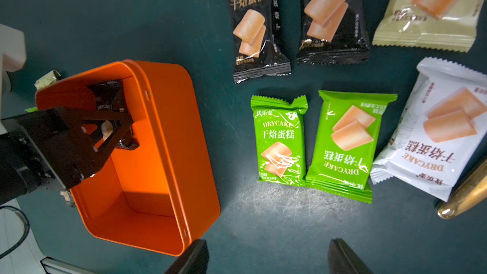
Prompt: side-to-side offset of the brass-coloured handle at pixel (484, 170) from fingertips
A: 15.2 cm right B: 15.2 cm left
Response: A: 15.2 cm right

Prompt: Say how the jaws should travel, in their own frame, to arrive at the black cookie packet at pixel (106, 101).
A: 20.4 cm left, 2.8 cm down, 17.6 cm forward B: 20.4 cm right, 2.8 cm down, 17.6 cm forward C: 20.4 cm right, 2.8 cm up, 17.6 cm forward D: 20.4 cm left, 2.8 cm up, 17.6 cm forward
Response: D: 20.4 cm left, 2.8 cm up, 17.6 cm forward

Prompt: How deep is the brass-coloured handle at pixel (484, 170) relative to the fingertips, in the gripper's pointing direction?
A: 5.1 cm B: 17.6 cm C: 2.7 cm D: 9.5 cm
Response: A: 5.1 cm

